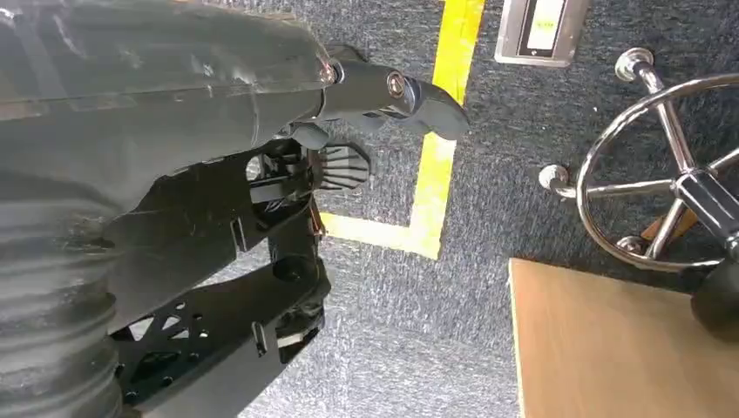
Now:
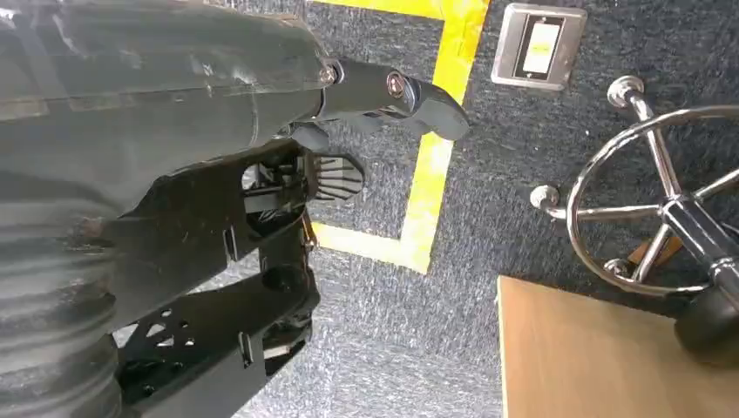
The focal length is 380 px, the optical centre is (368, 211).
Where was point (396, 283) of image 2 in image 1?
[407, 270]
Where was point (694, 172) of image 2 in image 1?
[707, 144]
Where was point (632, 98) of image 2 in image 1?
[641, 71]
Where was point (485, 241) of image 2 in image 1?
[495, 224]
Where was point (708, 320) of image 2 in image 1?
[724, 295]
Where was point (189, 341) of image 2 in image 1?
[203, 333]
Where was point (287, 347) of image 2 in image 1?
[300, 335]
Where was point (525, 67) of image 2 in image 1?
[530, 44]
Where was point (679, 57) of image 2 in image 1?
[690, 24]
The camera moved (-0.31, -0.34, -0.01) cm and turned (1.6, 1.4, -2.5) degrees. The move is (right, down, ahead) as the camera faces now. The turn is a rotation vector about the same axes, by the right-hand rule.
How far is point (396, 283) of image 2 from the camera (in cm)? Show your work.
Match in image 1: (407, 270)
Lens distortion: small
Without the rotation = (407, 270) rotated by (-1.6, -1.4, 2.5) degrees = (395, 282)
Disparity in x = 395 - 396 = -1 px, too small to triangulate
Depth by eye ≈ 91.9 cm
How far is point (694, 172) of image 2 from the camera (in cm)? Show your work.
Match in image 1: (707, 144)
Lens distortion: small
Without the rotation = (707, 144) rotated by (-1.6, -1.4, 2.5) degrees = (692, 170)
Disparity in x = 692 - 694 = -2 px, too small to triangulate
Depth by eye ≈ 64.0 cm
